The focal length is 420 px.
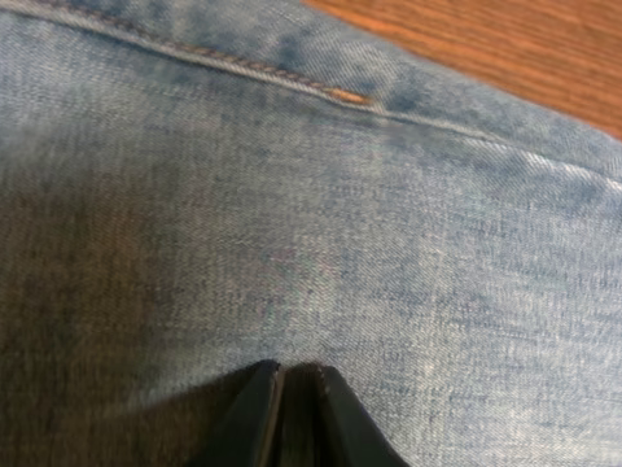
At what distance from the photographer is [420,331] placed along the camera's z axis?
0.110 m

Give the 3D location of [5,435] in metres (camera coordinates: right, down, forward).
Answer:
(-0.064, 0.042, 0.086)

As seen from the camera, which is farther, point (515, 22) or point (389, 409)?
point (515, 22)

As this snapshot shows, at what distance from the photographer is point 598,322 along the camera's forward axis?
124 mm

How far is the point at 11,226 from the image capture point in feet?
0.295

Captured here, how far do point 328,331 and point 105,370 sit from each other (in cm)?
5.2

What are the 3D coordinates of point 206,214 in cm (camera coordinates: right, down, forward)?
(-2.5, -0.4, 10.0)

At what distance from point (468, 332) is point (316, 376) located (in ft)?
0.141

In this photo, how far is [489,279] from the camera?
11.7 centimetres

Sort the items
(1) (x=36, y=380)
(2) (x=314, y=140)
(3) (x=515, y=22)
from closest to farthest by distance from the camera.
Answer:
1. (1) (x=36, y=380)
2. (2) (x=314, y=140)
3. (3) (x=515, y=22)

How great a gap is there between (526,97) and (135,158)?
0.115m

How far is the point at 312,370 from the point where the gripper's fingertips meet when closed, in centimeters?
0.8

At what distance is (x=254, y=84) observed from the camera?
10.6 cm

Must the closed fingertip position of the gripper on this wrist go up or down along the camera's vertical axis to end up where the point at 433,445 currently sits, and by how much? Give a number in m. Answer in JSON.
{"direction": "down", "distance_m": 0.020}

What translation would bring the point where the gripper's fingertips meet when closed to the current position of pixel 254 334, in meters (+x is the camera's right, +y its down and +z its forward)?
(-0.010, -0.010, 0.005)

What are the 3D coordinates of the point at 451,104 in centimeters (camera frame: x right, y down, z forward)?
(3.9, -3.6, 11.8)

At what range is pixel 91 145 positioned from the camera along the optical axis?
9.6 centimetres

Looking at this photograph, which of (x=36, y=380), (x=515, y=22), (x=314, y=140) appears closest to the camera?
(x=36, y=380)

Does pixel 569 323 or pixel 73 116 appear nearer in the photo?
pixel 73 116

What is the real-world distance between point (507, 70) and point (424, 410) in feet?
0.338

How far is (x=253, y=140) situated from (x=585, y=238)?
0.330ft

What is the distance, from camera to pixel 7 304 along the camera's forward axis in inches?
3.47

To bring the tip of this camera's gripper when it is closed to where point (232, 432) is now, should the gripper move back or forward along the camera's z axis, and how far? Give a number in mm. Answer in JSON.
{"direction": "back", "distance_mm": 33}

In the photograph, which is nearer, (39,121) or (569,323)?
(39,121)

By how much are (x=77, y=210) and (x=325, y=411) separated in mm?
69

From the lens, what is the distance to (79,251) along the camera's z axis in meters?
0.093

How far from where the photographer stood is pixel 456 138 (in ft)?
0.387
